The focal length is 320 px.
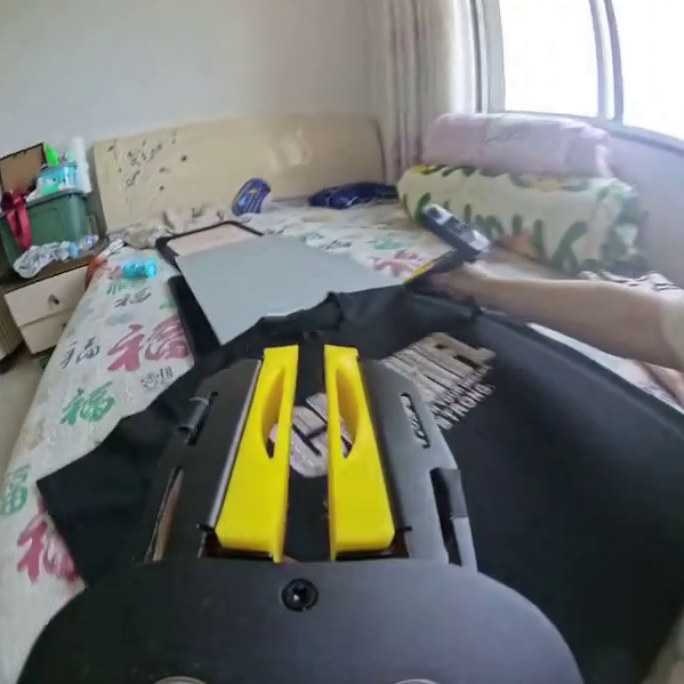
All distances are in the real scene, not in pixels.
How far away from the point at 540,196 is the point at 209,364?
1546mm

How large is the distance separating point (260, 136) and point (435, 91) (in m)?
1.593

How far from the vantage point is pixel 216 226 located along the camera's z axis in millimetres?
2126

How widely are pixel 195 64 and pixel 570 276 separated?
3.167 meters

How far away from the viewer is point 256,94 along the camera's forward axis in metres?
2.347

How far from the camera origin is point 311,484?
17.67 inches

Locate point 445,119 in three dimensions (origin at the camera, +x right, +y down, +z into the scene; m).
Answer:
(0.732, -1.481, 1.811)

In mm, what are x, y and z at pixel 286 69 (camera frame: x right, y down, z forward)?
(-455, -2575, 2352)

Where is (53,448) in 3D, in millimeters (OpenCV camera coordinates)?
(-584, 220, 464)

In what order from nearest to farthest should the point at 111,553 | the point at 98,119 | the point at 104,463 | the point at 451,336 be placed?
1. the point at 111,553
2. the point at 104,463
3. the point at 451,336
4. the point at 98,119

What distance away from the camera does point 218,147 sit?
2.368 m

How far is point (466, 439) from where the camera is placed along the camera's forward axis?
51.4cm

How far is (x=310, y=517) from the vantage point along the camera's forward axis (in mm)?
403

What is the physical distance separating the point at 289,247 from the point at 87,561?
4.874ft

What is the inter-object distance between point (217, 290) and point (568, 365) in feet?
3.629

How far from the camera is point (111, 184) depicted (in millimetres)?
2015

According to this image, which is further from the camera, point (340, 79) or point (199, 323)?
point (340, 79)

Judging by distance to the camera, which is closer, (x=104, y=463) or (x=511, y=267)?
(x=104, y=463)

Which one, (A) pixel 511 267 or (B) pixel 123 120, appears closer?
(A) pixel 511 267

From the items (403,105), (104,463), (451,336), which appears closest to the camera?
(104,463)

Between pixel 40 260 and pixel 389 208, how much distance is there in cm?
270.0

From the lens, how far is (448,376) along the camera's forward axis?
0.655 m

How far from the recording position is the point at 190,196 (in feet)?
7.789
